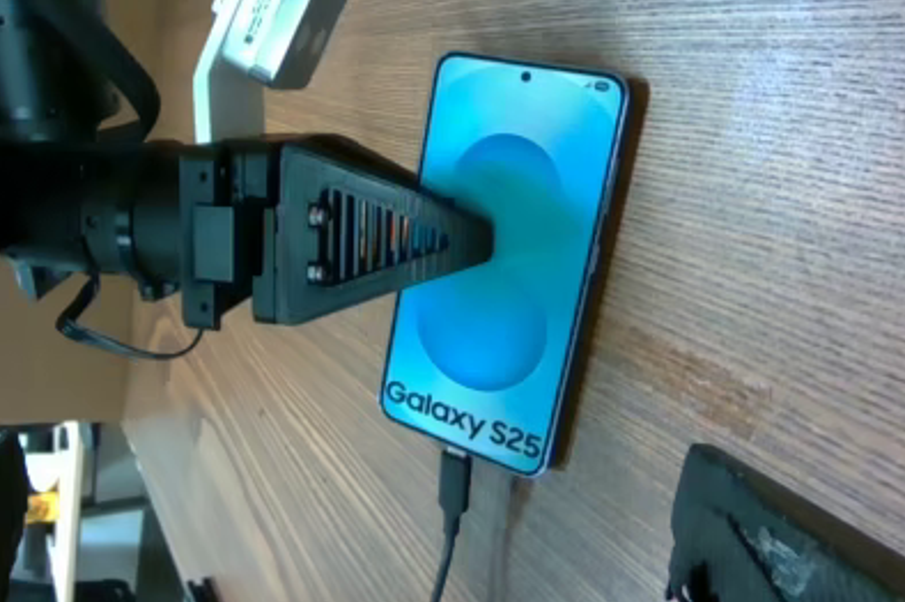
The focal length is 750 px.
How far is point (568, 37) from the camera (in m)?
0.27
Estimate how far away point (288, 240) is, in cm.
26.2
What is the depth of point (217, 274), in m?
0.25
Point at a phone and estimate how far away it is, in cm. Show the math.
Location: (524, 134)
Edges: (469, 450), (535, 65)
Span in pixels = √((535 − 469)² + (450 − 65)²) = 391 px
Actual span ≈ 14.1 cm
Distance = focal length × actual span ÷ span in pixels = 750 × 14.1 ÷ 391 = 27.0 cm
